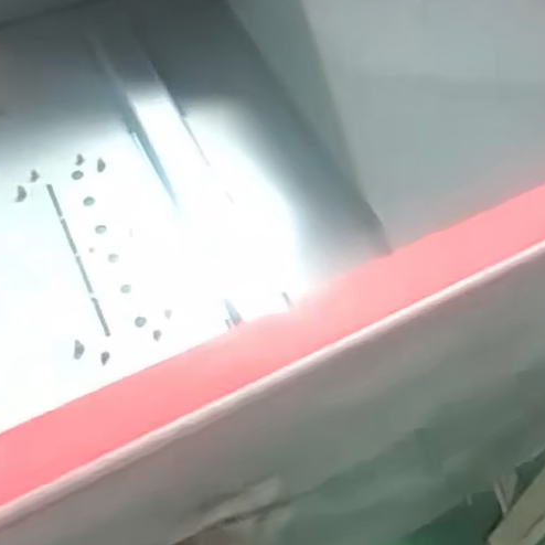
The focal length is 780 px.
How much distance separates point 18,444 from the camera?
0.188 meters

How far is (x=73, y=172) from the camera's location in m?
0.607

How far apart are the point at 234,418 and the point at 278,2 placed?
0.527 m

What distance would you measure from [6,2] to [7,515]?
638 mm

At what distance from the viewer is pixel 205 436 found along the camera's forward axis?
0.196 meters

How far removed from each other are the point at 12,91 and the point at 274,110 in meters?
0.217

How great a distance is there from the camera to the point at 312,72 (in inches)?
26.48

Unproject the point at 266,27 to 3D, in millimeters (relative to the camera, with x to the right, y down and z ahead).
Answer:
(-6, -218, 670)

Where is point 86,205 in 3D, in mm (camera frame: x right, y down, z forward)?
(-139, -53, 598)

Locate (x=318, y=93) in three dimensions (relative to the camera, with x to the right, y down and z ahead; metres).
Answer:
(0.040, -0.158, 0.672)

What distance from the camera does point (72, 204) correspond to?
598 millimetres

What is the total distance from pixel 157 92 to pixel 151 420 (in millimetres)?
493

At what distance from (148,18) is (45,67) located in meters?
0.099

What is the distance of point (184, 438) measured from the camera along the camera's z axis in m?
0.192

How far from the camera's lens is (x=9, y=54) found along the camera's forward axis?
26.47 inches

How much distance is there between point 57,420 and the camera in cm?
19.1

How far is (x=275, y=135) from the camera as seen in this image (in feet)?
2.137

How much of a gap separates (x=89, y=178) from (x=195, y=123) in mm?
98
